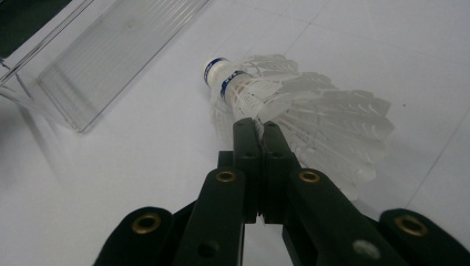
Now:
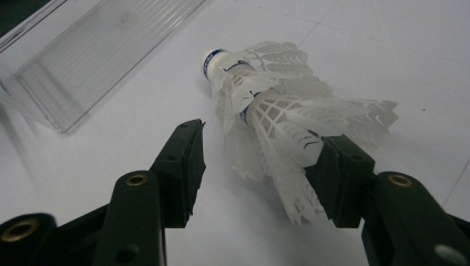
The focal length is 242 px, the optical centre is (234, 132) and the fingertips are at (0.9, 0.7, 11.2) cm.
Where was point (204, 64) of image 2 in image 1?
[205, 73]
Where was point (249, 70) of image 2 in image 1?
[248, 78]
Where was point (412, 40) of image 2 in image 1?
[400, 38]
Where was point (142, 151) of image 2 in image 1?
[150, 148]
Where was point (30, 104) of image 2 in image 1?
[51, 107]
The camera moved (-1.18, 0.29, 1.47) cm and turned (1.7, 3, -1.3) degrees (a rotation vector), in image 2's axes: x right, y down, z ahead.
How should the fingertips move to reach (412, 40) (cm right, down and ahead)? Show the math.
Match in image 1: (400, 38)
Lens distortion: small
Without the rotation = (400, 38) rotated by (-1.7, -3, 1.3) degrees = (382, 53)
Disparity in x = 382 - 412 = -30 px
Pixels from centre = 382 - 234 = 148 px
Depth = (focal length · move right - pixels from centre · move ahead) / disparity = (242 · (-1.18) - 148 · 1.47) / (-30) = (-285.56 - 217.56) / (-30) = -503.12 / (-30) = 16.8 cm
Right of the camera ≈ 12.5 cm
Down from the camera ≈ -6.5 cm
Offset = (right, down, depth) - fingertips = (12.5, -6.5, 16.8) - (0.9, 0.7, 11.2) = (11.6, -7.2, 5.6) cm
Between the fingers? no
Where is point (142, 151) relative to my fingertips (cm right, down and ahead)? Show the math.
Match in image 1: (150, 148)
Lens distortion: small
Without the rotation = (150, 148) rotated by (-1.7, -3, 1.3) degrees = (135, 154)
Disparity in x = 135 - 142 = -7 px, too small to triangulate
Depth by eye ≈ 17.8 cm
Right of the camera = (x - centre x) · depth / focal length = (142 - 234) · 17.8 / 242 = -6.8 cm
Down from the camera = (y - centre y) · depth / focal length = (151 - 132) · 17.8 / 242 = 1.4 cm
Offset = (right, down, depth) - fingertips = (-6.8, 1.4, 17.8) - (0.9, 0.7, 11.2) = (-7.7, 0.7, 6.6) cm
Between the fingers? no
